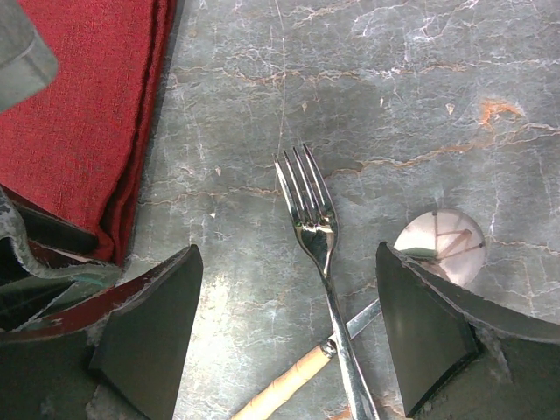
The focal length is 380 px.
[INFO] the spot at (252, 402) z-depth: 0.194 meters
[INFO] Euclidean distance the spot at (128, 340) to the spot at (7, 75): 0.066 meters
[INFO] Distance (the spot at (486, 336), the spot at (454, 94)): 0.150 meters
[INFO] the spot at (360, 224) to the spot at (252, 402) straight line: 0.107 meters
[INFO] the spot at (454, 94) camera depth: 0.182 meters
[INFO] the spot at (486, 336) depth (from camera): 0.065 meters
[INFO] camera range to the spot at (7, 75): 0.088 meters
